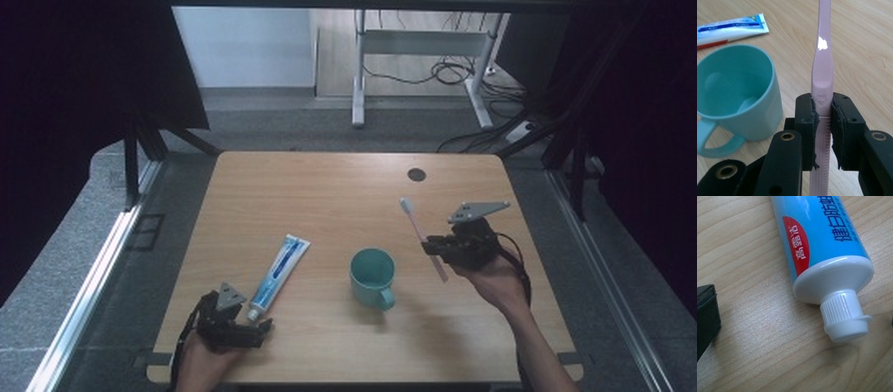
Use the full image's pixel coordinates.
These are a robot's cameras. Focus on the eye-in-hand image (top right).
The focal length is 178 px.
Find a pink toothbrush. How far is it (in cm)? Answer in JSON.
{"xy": [823, 61], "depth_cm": 9.2}
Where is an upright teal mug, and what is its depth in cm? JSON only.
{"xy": [734, 94], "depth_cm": 24.5}
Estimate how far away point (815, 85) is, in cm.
9.3
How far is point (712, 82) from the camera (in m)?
0.205
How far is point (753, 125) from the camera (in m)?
0.184
